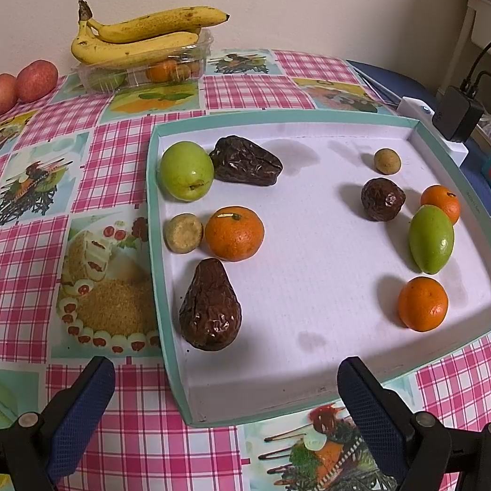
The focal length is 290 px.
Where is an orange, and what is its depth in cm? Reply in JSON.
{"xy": [234, 233], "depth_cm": 16.7}
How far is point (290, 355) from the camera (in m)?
0.163
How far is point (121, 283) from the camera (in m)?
0.188
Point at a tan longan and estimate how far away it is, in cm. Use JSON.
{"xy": [182, 233], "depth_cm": 17.8}
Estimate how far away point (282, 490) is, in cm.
12.7
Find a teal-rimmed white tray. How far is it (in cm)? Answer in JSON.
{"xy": [320, 119], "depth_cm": 23.7}
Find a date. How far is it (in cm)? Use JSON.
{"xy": [382, 199], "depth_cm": 18.2}
